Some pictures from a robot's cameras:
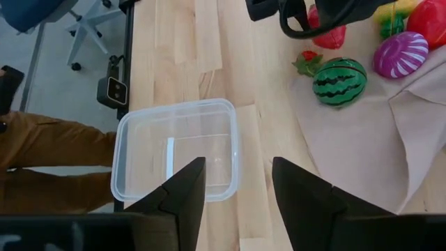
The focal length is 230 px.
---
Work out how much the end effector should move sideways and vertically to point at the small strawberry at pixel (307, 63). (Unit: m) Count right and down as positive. [0.11, -0.03]
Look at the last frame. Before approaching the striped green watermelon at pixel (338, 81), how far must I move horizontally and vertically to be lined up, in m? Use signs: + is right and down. [0.13, -0.01]
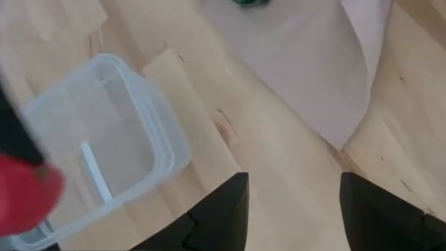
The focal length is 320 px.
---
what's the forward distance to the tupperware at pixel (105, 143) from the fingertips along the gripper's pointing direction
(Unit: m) 0.24
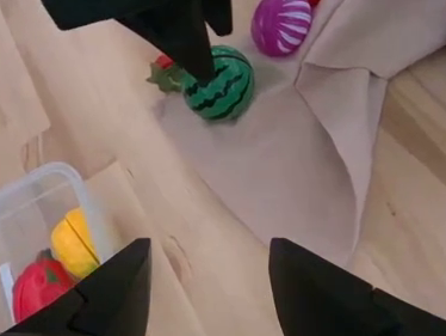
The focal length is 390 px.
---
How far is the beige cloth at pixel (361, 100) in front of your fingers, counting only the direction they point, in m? 0.22
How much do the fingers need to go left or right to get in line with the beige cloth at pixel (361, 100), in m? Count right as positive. 0.14
